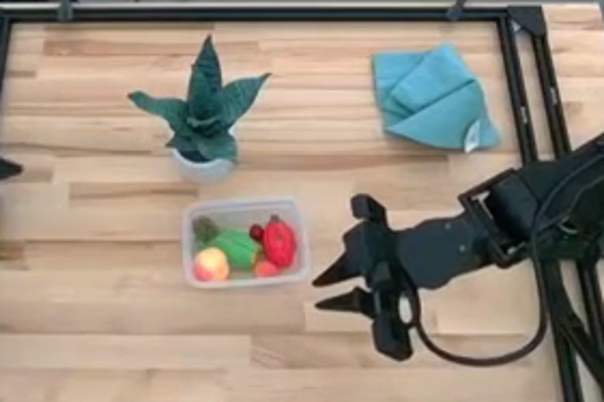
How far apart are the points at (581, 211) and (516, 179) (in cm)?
29.7
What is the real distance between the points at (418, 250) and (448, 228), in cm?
3.4
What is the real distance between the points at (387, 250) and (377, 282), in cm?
4.2
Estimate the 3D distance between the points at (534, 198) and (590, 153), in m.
0.071
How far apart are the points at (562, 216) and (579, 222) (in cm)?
29.5
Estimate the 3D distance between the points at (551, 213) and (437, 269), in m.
0.131
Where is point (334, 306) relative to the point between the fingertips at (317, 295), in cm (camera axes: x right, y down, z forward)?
1.6, 0.3, -3.2
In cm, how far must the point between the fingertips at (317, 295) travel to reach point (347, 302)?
5.2
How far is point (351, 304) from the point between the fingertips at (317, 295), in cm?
5.9
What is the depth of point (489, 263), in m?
0.681
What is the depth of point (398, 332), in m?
0.687
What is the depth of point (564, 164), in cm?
66.7
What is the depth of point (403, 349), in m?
0.684
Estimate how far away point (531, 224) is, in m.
0.652
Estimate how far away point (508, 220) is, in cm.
66.6
